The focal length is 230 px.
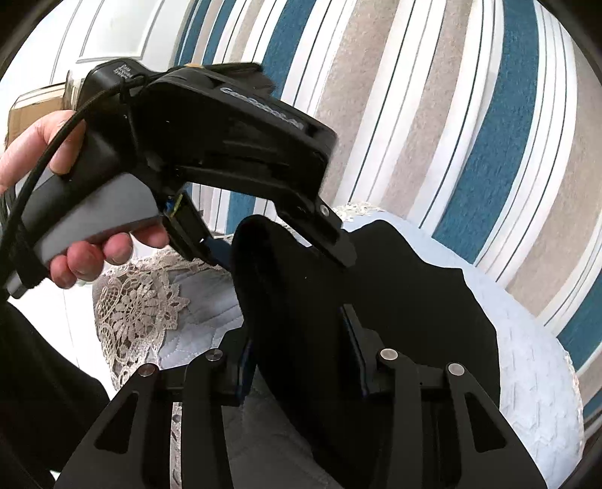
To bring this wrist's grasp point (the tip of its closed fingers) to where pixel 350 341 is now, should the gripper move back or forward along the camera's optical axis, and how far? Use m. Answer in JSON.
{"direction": "back", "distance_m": 0.042}

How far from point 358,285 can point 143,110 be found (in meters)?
0.170

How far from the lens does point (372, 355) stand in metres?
0.076

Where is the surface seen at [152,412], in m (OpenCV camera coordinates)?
(-0.043, 0.047, 0.045)

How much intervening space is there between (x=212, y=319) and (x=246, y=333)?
72 mm

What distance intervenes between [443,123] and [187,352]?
523mm

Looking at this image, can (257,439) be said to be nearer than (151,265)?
Yes

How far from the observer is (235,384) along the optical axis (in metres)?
0.063

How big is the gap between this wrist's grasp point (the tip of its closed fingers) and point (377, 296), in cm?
7.1

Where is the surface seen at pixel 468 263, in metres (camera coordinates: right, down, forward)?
(0.332, 0.025, 0.374)

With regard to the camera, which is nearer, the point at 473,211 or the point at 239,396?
the point at 239,396

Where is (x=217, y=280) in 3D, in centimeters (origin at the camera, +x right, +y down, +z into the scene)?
(-6.8, 2.4, 18.1)

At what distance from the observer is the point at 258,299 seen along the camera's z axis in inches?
4.19

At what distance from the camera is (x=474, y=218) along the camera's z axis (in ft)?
1.229

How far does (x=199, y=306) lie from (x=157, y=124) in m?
0.127

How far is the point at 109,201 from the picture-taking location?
72 millimetres

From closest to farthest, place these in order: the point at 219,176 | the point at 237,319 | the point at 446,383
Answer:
1. the point at 446,383
2. the point at 219,176
3. the point at 237,319

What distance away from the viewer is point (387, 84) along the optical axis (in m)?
0.386

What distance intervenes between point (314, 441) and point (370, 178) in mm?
511

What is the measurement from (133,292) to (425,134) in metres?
0.522

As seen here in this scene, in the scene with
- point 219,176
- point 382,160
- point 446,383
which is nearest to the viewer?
point 446,383

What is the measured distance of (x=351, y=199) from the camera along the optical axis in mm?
551

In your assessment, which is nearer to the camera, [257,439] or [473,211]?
[257,439]

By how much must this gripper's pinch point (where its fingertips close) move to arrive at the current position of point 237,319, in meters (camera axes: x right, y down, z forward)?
(-0.046, 0.012, 0.028)

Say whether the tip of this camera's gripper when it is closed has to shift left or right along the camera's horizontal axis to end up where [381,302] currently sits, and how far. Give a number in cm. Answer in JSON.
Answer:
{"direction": "right", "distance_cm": 6.1}

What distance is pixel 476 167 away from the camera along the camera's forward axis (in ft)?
1.100

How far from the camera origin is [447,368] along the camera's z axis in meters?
0.063
